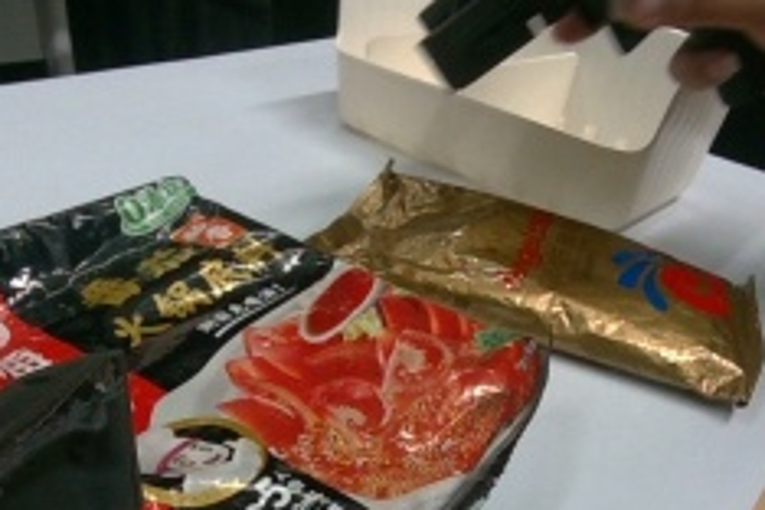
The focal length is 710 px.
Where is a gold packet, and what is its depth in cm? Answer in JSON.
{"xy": [541, 282], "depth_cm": 30.5}
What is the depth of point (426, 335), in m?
0.24
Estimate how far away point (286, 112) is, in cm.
49.0
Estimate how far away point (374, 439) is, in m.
0.20
